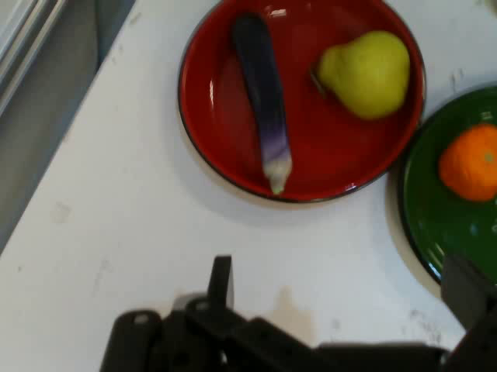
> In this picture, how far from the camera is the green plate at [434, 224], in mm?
Around 454 mm.
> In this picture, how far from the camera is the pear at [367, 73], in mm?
Around 430 mm.
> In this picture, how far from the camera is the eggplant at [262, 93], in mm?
Around 468 mm.
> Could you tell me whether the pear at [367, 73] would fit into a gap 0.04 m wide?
no
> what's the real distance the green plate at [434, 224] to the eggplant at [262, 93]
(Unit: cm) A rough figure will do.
roughly 21 cm
